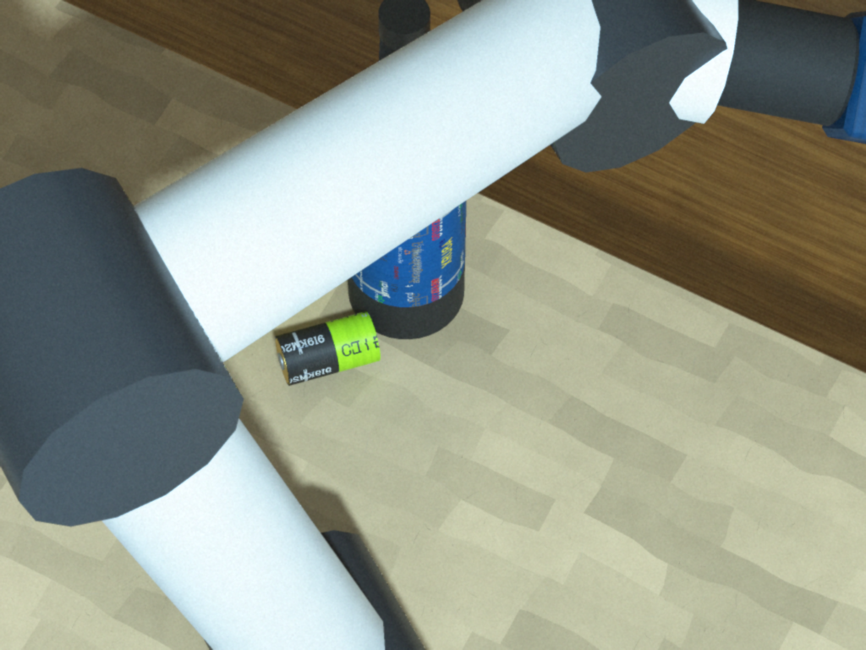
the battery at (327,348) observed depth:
2.14 m
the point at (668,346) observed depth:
2.18 m
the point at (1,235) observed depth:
1.46 m
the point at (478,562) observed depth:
2.10 m
